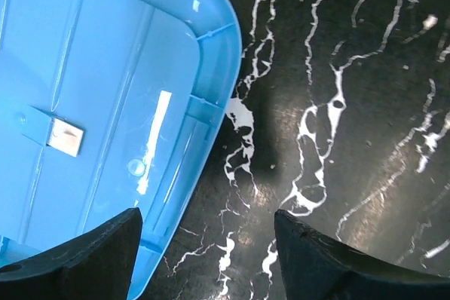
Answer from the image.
* **finger-to-blue bin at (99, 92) gap:** 0.107 metres
